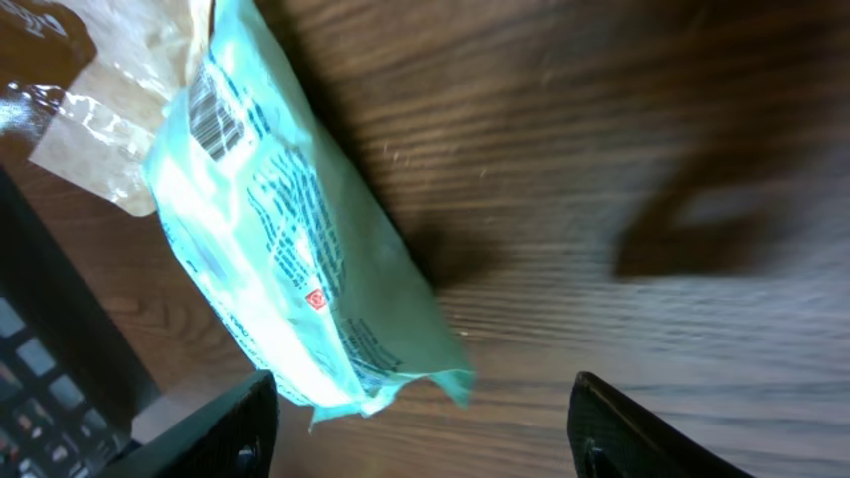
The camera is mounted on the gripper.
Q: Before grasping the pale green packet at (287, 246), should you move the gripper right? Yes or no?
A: no
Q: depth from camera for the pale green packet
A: 117 millimeters
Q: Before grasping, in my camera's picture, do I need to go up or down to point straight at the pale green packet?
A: up
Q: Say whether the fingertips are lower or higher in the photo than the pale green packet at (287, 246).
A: lower
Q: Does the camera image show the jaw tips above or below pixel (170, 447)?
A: above
